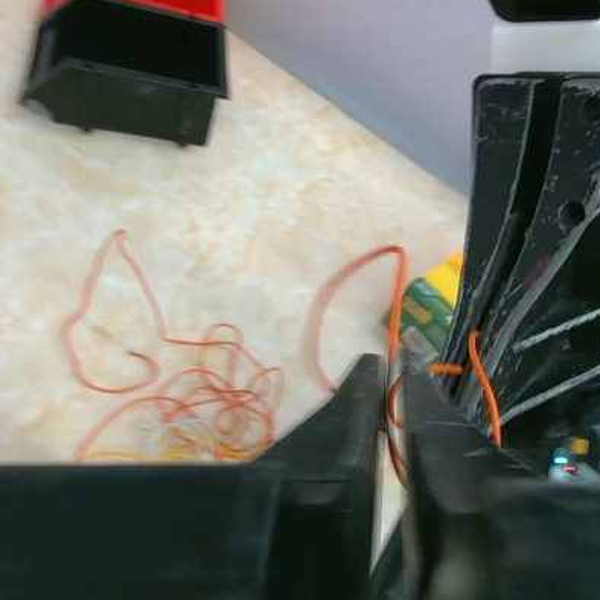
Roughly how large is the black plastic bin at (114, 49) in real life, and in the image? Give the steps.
Physical size: about 18.9 cm
Opposite edges: (35, 48), (226, 94)
Size in the image = sqrt((226 - 35)^2 + (94 - 48)^2) = 196 px
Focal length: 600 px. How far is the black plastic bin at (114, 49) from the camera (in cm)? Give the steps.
Depth = focal length * physical size / size in the image = 600 * 18.9 / 196 = 57.9 cm
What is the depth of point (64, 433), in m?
0.417
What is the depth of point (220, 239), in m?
0.568
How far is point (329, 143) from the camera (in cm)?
71.1
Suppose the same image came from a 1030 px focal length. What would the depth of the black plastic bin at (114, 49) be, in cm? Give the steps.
Depth = focal length * physical size / size in the image = 1030 * 18.9 / 196 = 99.3 cm
